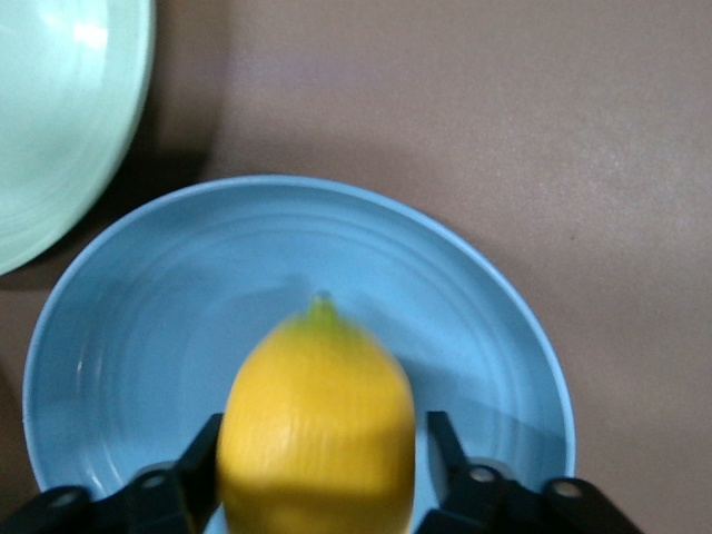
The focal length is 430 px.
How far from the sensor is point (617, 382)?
163 millimetres

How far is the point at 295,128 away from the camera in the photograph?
0.152 m

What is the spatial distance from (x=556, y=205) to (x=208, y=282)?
12.7 centimetres

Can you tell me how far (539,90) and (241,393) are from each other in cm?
13.5

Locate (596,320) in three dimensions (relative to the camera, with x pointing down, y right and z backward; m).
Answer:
(0.019, 0.088, -0.158)

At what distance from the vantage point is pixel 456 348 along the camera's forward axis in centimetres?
15.4

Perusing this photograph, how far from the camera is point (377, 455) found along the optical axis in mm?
114

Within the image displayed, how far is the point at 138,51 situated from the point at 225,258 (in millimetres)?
68

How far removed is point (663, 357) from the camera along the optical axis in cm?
15.9

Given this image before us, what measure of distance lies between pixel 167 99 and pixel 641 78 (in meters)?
0.161

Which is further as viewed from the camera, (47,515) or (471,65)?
(471,65)

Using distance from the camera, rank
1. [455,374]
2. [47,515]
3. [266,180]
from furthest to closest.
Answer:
[455,374] → [266,180] → [47,515]

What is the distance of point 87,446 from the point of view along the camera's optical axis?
169mm

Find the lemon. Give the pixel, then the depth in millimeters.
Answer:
(317,428), 112 millimeters

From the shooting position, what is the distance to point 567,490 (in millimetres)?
100

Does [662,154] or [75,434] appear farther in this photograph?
[75,434]

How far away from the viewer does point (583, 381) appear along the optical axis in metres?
0.164

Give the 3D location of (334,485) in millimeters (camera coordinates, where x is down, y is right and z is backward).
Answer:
(55, -6, -109)
